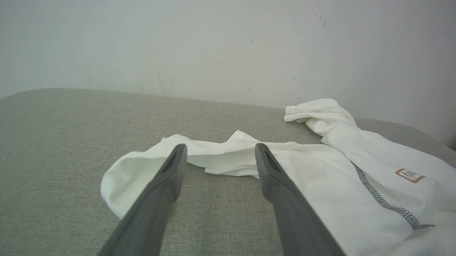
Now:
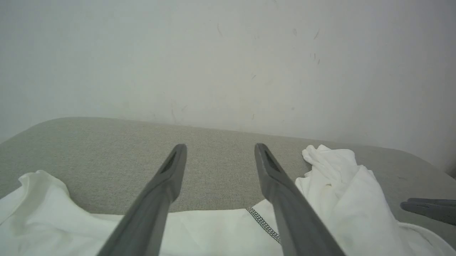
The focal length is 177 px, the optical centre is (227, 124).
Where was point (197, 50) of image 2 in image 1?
[186, 8]
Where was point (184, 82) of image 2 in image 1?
[171, 47]
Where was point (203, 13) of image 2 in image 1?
out of view
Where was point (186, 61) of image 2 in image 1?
[173, 22]
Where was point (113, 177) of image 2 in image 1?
[86, 152]
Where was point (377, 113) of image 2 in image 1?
[381, 85]
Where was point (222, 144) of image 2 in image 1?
[216, 116]
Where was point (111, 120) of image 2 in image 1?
[89, 90]
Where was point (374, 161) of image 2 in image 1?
[379, 134]
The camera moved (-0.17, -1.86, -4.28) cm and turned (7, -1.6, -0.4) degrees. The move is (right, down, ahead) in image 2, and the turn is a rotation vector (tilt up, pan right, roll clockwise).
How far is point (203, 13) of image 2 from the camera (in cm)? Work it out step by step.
Same point in image 1: out of view, so can't triangulate
Depth ≈ 44.2 cm
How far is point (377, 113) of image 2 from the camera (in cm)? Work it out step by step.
Same point in image 1: (381, 85)
Lens distortion: too large to triangulate
Depth ≈ 61.3 cm
